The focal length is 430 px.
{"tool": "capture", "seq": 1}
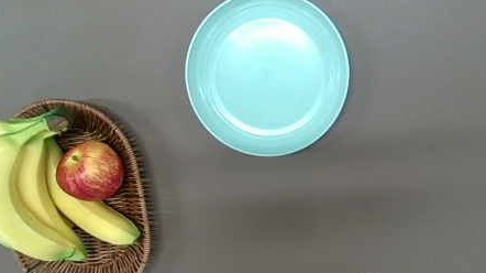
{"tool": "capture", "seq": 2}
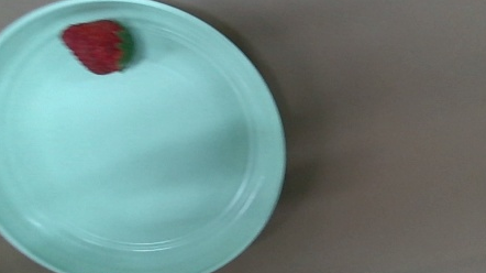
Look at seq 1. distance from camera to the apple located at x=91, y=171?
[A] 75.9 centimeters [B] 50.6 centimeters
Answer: B
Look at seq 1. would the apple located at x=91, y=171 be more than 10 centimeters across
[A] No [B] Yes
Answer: A
